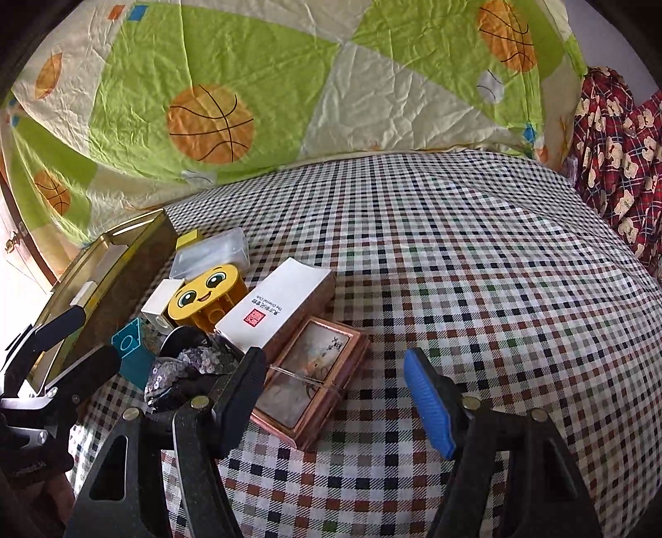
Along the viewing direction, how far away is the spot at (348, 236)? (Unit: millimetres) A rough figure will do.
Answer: 236 mm
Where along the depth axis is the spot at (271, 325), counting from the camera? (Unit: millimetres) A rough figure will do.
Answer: 141 mm
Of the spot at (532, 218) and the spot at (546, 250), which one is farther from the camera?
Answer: the spot at (532, 218)
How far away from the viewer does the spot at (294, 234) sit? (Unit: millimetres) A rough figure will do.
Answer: 256 mm
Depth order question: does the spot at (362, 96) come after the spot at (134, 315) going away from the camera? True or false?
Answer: true
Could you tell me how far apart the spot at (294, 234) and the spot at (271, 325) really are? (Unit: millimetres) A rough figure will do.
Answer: 137 mm
